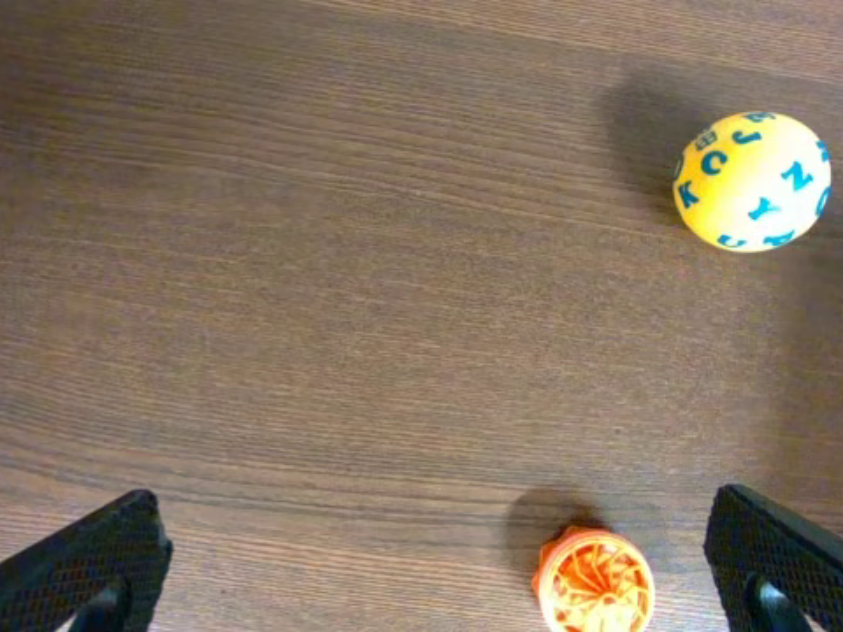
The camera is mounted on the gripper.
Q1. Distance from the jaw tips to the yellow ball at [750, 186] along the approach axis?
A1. around 6.9 in

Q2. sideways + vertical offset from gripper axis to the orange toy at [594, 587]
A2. 2.6 in right / 5.6 in down

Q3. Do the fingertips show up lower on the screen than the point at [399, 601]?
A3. no

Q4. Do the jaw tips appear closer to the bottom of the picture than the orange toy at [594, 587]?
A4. no

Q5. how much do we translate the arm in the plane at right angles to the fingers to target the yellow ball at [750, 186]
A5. 5.3 in right / 0.6 in up

